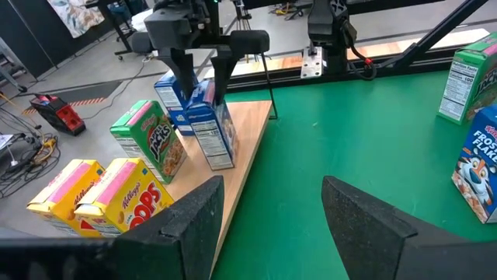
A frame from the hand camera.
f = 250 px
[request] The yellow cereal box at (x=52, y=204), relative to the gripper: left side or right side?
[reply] left
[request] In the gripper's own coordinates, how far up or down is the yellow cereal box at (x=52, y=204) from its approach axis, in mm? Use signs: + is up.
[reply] -94
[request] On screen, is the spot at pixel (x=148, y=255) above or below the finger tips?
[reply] below
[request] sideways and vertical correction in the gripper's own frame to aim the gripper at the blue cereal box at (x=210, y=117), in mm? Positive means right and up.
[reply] -66, -30
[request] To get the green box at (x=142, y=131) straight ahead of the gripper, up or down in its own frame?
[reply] down
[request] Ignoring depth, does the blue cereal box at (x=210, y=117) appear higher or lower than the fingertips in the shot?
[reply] higher
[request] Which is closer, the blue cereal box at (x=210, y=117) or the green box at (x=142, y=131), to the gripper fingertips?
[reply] blue cereal box
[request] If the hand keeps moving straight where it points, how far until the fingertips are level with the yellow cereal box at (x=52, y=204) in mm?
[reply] 124
